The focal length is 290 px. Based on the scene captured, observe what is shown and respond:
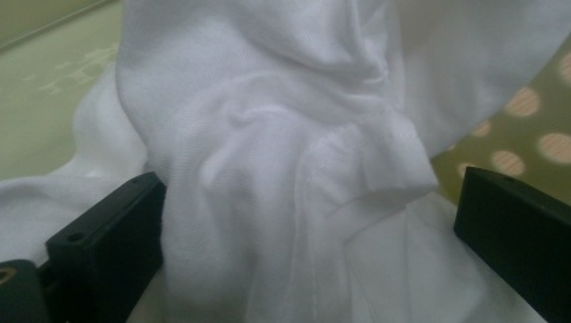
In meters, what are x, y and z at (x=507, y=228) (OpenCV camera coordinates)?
(0.056, 0.017, 0.074)

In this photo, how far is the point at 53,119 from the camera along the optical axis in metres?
0.118

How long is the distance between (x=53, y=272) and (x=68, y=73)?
10.0 cm

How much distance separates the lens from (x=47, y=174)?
10.1cm

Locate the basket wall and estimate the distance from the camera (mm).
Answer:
(47, 81), 121 mm

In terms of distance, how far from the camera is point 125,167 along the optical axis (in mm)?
95

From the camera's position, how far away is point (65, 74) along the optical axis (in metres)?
0.122

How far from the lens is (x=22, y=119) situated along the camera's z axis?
4.59 inches

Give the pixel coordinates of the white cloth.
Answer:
[270, 155]

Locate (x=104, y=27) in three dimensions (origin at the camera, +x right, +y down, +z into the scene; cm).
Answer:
(-8.0, -5.9, 12.8)

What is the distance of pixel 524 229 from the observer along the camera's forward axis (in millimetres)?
69

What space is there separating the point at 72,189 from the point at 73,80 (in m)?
0.058

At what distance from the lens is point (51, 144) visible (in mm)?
116

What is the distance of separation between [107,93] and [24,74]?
0.173ft

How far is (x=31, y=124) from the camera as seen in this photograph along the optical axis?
117 mm
